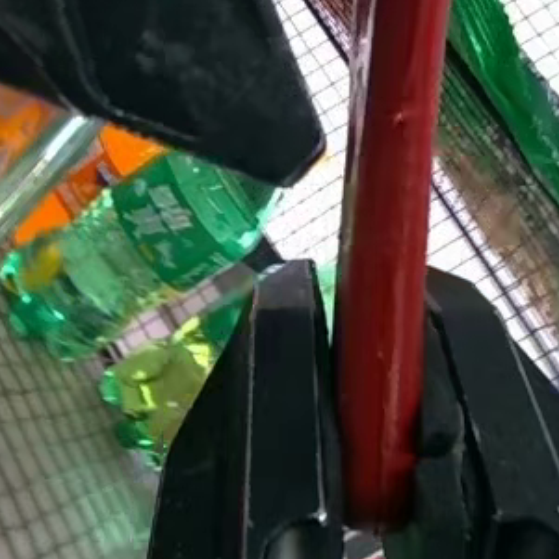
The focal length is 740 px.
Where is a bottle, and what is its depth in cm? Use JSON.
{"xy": [173, 225], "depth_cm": 31.5}
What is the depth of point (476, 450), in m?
0.063
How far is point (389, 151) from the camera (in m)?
0.064
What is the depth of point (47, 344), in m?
0.328
